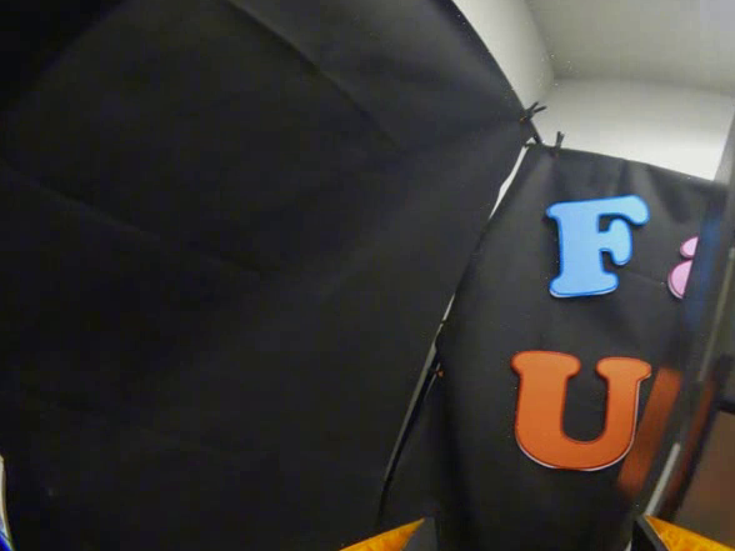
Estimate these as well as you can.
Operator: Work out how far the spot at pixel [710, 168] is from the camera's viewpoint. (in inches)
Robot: Around 55.1 in.
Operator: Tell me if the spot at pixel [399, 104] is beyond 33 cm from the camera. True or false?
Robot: True.
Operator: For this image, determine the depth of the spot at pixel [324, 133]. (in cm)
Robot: Around 70.9 cm.
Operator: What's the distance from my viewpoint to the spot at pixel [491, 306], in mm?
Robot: Around 966 mm.
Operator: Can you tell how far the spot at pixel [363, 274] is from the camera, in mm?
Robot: Around 828 mm.
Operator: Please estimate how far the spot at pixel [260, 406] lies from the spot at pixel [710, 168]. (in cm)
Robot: Around 217.2 cm.
